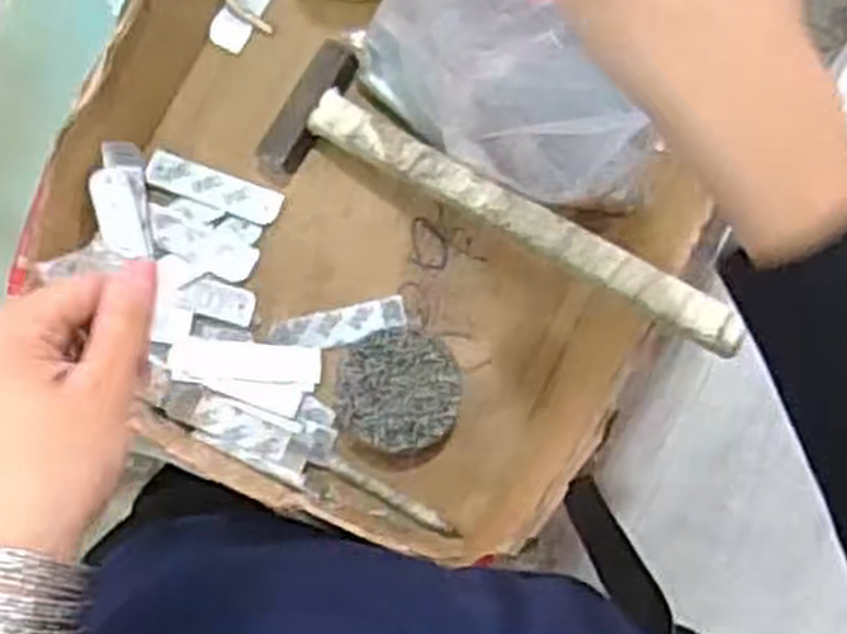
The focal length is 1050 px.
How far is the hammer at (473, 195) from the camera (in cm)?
47.2
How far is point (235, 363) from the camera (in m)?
0.493
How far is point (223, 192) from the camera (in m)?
0.498
